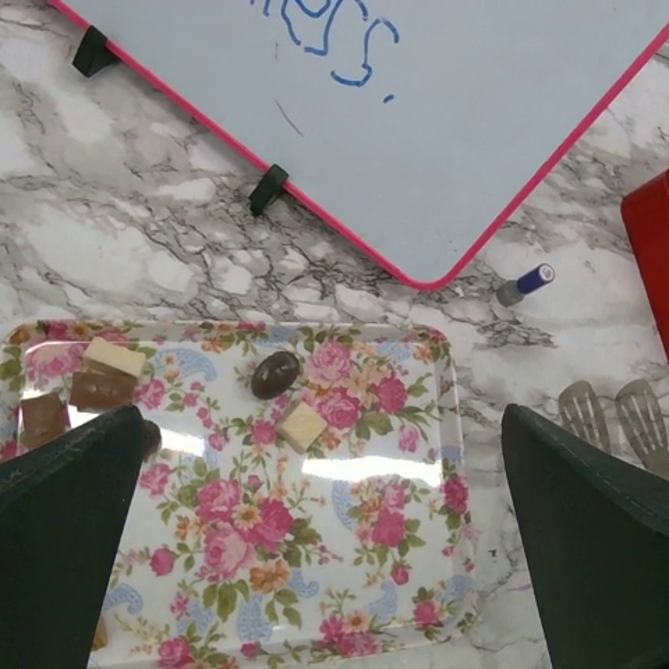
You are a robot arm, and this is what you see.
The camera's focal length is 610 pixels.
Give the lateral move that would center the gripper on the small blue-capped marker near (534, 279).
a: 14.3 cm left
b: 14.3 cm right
b
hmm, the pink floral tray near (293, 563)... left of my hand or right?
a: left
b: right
a
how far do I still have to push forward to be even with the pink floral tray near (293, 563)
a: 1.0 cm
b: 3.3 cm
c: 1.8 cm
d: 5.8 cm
d
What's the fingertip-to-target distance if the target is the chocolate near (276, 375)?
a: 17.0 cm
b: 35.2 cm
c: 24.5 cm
c
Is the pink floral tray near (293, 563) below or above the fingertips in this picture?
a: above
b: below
b
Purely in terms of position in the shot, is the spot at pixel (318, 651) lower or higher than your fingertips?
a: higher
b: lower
b
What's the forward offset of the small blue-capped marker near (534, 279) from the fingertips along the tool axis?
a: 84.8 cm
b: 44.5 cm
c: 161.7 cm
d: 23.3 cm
d
